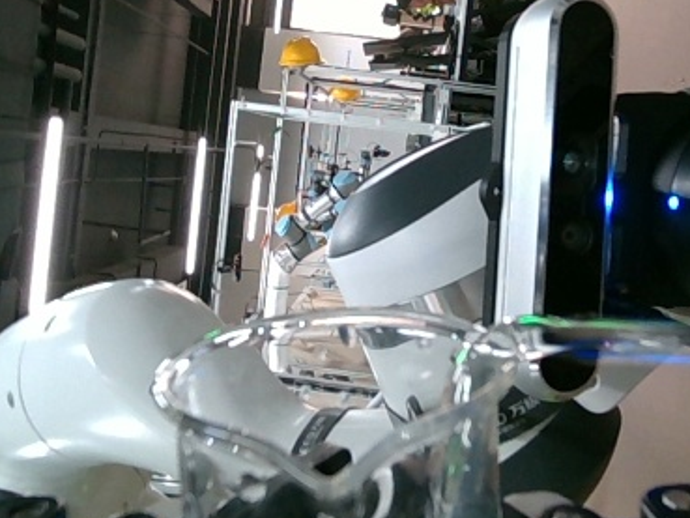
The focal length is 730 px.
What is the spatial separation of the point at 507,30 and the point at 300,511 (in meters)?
0.147

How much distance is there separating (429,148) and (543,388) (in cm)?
11.2

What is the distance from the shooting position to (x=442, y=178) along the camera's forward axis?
26.9cm

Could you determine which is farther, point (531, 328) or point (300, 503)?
point (531, 328)

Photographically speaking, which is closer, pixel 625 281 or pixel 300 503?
pixel 300 503

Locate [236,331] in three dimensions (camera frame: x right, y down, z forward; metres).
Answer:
(-0.020, 0.013, 0.141)

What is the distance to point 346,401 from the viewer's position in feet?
0.446

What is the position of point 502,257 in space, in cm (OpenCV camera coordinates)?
(4.5, -0.1, 20.6)

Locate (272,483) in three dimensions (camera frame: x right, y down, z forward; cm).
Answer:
(-1.0, 3.0, 10.3)

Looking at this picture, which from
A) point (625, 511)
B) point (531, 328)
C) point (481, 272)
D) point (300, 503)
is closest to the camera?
point (300, 503)

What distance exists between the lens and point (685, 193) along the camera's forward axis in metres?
0.180

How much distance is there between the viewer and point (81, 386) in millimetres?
449

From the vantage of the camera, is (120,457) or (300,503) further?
(120,457)

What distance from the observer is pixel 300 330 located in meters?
0.142

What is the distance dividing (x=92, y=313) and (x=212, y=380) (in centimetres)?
35.5

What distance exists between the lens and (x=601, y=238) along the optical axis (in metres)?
0.188

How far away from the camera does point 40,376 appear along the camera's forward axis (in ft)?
1.524

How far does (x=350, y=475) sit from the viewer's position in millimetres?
103

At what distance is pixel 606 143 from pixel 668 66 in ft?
2.014

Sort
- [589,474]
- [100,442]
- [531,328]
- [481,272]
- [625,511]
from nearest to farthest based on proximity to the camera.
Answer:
[531,328] < [481,272] < [589,474] < [100,442] < [625,511]

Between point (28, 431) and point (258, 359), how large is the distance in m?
0.395

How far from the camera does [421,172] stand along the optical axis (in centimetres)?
27.4

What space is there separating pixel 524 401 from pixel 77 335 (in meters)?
0.281
